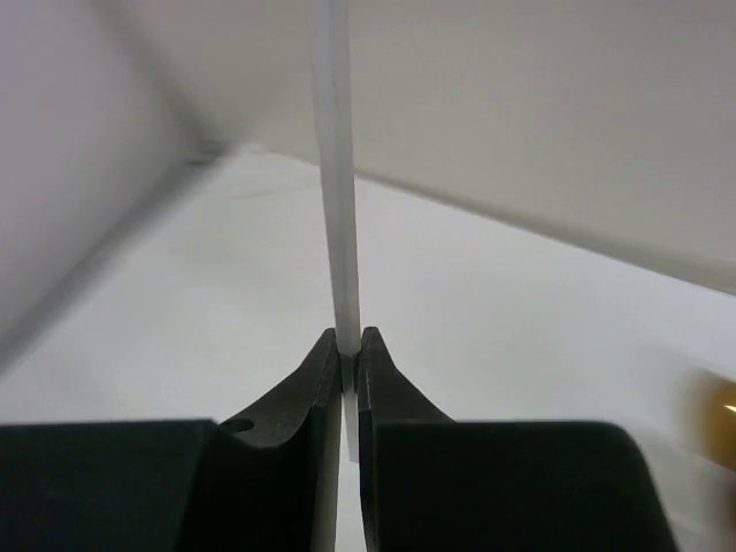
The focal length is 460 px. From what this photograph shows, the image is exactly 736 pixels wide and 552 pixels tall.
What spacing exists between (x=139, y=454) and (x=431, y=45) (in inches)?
16.02

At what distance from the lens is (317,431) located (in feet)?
0.238

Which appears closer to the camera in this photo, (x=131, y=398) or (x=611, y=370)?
(x=611, y=370)

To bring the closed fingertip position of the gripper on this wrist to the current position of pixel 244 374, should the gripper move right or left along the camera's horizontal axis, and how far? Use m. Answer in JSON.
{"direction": "left", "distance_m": 0.127}

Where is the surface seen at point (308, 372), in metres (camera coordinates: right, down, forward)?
(-0.014, 0.021, 0.104)

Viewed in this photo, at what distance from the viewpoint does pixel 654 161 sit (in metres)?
0.347

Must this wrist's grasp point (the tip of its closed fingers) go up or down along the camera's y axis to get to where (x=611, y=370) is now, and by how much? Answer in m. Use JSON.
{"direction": "down", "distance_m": 0.058}

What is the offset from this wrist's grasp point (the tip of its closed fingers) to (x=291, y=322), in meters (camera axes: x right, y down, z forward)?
(-0.081, 0.028, 0.349)

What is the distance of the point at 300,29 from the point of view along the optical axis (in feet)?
1.468

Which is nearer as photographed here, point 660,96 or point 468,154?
point 660,96

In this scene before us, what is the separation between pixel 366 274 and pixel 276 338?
0.396ft

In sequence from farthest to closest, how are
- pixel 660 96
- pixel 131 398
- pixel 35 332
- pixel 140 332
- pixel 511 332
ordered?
1. pixel 35 332
2. pixel 140 332
3. pixel 131 398
4. pixel 511 332
5. pixel 660 96

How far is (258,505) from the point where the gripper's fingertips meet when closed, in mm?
104

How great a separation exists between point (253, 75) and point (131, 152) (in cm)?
33.4

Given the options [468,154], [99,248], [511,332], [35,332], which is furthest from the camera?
[99,248]

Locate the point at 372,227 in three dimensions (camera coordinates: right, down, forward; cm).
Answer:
(0.2, -6.2, 54.5)

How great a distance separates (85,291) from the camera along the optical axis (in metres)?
0.621

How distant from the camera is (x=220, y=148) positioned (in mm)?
756

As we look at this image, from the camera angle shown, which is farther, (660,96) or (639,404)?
(639,404)

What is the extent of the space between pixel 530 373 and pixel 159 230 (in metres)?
0.537

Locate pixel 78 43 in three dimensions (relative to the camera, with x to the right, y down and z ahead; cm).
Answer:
(-41.9, -34.0, 64.6)

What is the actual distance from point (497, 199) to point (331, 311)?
0.216 metres

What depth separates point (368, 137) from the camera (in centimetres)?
52.9

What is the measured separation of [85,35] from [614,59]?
70.2 cm

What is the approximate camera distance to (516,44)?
13.13 inches

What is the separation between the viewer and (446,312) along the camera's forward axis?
0.454 metres

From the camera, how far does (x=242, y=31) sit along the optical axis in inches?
19.62
